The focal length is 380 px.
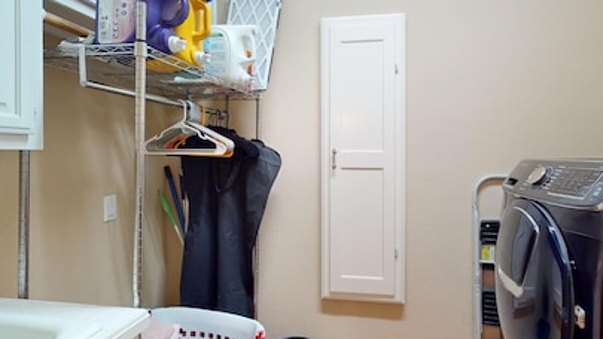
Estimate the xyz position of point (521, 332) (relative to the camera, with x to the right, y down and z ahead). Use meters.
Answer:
(0.76, 0.56, 1.26)

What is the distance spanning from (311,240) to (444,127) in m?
0.89

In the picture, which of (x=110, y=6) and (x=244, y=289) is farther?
(x=244, y=289)

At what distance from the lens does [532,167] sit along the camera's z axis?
4.61 feet

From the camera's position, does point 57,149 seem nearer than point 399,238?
Yes

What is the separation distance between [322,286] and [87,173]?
1.19 metres

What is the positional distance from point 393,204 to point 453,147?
40cm

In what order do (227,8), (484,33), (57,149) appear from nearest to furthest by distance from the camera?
(57,149) < (484,33) < (227,8)

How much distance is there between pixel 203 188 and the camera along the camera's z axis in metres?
1.82

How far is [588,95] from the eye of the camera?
1658mm

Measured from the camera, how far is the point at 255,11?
196 cm

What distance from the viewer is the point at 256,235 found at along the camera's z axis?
1.92 m

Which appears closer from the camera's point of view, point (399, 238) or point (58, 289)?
point (58, 289)

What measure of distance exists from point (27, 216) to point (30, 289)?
0.29m

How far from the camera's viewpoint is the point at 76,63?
4.44 ft

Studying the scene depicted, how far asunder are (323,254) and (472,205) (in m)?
0.77

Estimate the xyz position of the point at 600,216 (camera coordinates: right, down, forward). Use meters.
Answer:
(0.78, 0.12, 0.93)

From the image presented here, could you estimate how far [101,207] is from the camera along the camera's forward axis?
168 cm

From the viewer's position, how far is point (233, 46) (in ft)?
5.19

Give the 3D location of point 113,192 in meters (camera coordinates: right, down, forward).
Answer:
(-0.82, 0.10, 1.75)

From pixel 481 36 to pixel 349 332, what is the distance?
162 cm

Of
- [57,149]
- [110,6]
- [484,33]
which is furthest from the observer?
[484,33]

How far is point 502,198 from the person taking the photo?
5.68 ft
